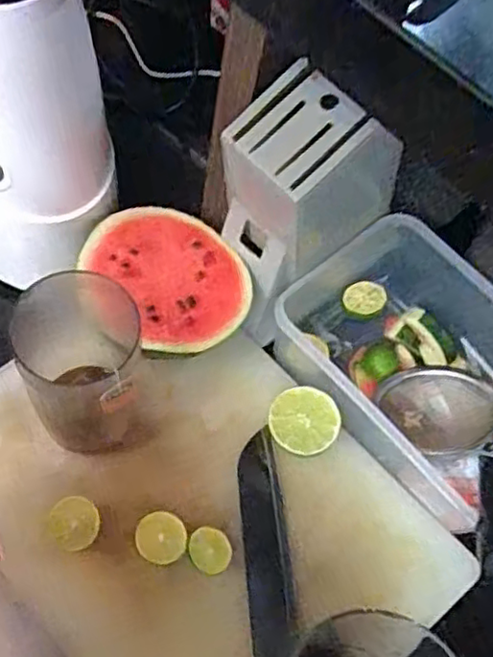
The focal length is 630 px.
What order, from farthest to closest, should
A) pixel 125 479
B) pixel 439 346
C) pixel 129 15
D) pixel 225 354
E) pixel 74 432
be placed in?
pixel 129 15 → pixel 439 346 → pixel 225 354 → pixel 125 479 → pixel 74 432

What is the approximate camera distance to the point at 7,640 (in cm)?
111.1

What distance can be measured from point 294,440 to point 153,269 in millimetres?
181

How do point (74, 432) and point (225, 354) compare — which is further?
point (225, 354)

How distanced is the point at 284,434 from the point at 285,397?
3.0cm

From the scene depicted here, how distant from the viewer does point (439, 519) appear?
1.754ft

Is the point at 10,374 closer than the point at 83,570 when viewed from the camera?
No

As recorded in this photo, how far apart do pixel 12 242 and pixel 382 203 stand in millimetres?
320

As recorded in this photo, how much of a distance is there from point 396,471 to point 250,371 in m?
0.152

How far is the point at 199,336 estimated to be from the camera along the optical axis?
51.2cm

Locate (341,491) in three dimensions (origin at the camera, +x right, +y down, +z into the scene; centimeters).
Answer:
(8.0, 14.0, 53.6)

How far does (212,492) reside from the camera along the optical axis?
522mm

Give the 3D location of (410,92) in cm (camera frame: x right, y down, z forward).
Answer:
(11.5, -16.5, 54.3)

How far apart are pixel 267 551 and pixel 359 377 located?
0.189 m

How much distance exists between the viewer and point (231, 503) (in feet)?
1.707

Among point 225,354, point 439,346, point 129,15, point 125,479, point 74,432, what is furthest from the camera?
point 129,15

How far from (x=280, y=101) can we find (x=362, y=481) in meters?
0.295

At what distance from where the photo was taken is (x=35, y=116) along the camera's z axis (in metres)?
0.500

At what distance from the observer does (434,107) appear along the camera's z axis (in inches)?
21.79

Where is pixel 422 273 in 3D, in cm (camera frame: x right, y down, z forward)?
(15.9, -4.3, 64.8)

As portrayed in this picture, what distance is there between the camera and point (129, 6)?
78.0cm

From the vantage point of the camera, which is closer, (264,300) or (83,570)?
(83,570)

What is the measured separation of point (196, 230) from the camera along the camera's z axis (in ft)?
1.848
